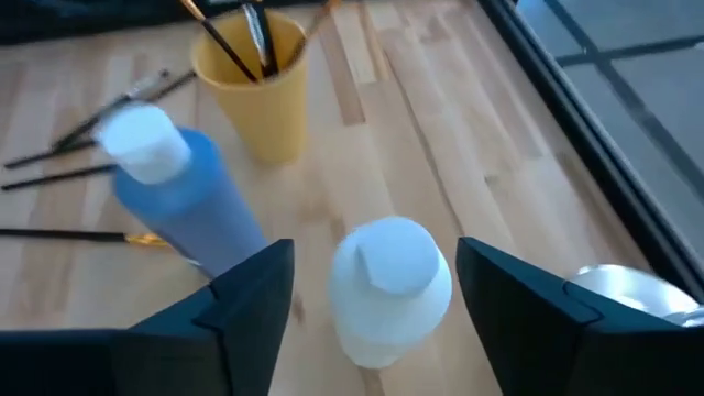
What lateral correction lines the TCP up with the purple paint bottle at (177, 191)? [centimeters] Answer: left 8.7cm
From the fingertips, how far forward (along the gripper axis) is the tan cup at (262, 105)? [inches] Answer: 6.4in
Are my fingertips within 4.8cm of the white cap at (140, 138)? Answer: no
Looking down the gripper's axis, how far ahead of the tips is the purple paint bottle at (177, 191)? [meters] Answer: 0.052m
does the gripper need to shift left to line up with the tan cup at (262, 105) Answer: yes
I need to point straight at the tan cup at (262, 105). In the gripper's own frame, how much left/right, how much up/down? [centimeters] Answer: left 7.3cm; up 2.7cm
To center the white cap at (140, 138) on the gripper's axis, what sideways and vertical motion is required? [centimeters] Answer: left 9.4cm; up 2.8cm
